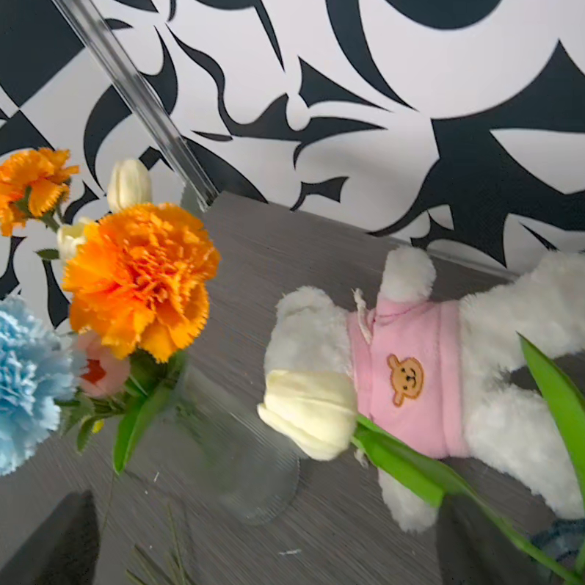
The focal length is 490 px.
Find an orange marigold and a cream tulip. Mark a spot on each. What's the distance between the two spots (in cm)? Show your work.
Orange marigold: at (139, 271), depth ≈ 23.1 cm
Cream tulip: at (310, 400), depth ≈ 21.2 cm
Offset across the image ≈ 9.4 cm
Depth offset = 23.1 - 21.2 = 1.9 cm
Distance = √(offset across the image² + depth offset²) = √(9.4² + 1.9²) = 9.6 cm
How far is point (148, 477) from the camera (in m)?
0.56
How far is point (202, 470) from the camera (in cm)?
42.3
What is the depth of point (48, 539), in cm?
7.9
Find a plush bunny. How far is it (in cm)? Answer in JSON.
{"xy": [427, 360], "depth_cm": 40.5}
